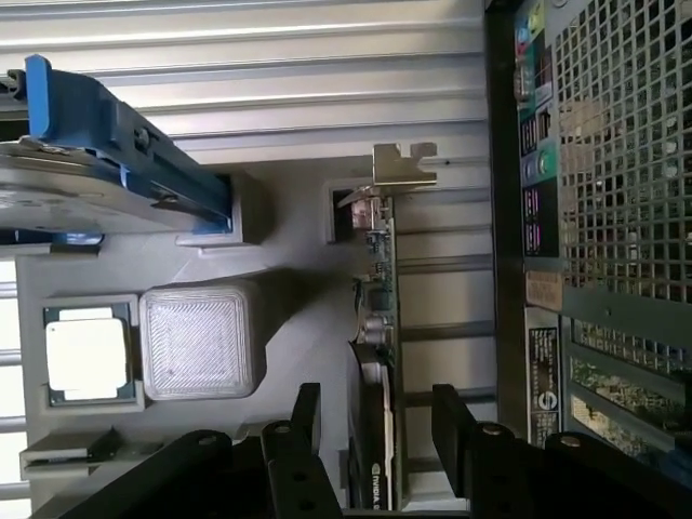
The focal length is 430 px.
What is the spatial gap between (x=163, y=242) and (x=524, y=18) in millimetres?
227

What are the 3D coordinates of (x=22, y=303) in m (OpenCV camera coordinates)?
(-0.185, 0.022, 0.241)

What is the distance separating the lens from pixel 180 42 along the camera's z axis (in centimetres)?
24.8

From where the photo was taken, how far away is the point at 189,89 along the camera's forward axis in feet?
0.816

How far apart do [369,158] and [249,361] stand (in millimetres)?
168

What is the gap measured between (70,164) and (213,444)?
0.248 feet

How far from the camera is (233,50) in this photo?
0.248 metres

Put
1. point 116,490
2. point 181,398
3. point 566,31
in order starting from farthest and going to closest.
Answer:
point 566,31 → point 181,398 → point 116,490

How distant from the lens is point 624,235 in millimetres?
149

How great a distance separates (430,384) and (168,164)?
0.187 metres

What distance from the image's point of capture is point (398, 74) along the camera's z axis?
0.247 m

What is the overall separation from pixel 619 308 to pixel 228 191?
0.171 metres

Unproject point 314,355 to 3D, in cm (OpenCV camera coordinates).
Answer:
(-1.8, 5.2, 24.3)

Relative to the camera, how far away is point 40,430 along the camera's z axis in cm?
24.2

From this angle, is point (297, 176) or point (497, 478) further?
point (297, 176)

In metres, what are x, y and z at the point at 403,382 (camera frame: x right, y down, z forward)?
(0.034, 0.069, 0.248)

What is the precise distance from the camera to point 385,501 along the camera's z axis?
17.1 cm

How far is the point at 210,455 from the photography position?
91 mm

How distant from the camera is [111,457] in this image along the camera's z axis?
0.220 metres

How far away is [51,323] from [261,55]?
0.624 ft

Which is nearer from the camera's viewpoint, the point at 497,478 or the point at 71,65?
the point at 497,478

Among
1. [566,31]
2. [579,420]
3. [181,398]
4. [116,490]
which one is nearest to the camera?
[116,490]

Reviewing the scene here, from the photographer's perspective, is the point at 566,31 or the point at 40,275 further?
the point at 40,275
